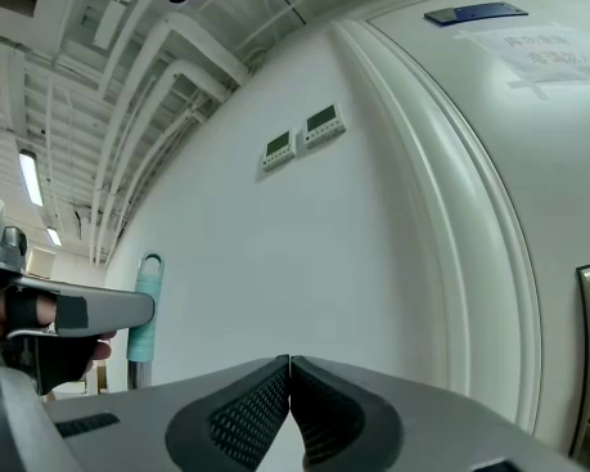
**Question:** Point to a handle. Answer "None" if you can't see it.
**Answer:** (143, 346)

